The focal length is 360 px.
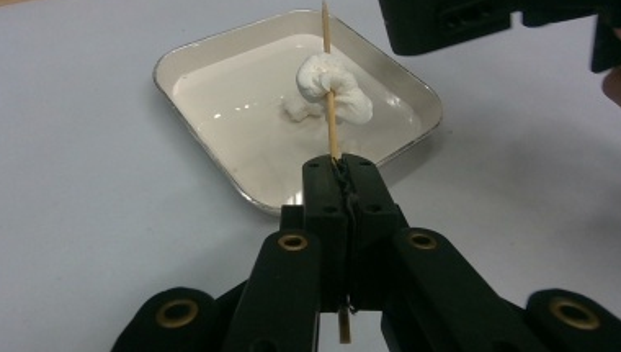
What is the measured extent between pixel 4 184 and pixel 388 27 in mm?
211

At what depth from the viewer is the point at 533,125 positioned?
0.861ft

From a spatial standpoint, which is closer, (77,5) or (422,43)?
(422,43)

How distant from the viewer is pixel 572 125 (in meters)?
0.268

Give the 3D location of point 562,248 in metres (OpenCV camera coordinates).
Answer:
(0.144, 0.041, 0.204)

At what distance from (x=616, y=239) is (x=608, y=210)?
21 millimetres

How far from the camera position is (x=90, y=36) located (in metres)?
0.266

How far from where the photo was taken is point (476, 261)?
0.632 ft

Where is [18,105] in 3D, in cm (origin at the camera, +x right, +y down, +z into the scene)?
(-18.5, -4.5, 21.9)

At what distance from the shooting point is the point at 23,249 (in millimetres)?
168

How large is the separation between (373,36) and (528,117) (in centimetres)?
13.8

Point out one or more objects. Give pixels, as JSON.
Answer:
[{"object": "wooden skewer", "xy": [332, 118]}]

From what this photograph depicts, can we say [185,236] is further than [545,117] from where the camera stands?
No

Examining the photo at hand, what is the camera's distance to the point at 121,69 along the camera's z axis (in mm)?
249

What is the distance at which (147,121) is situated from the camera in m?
0.223

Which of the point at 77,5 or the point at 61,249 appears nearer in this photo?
the point at 61,249

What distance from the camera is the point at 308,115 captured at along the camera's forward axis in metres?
0.238

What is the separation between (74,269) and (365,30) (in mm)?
276
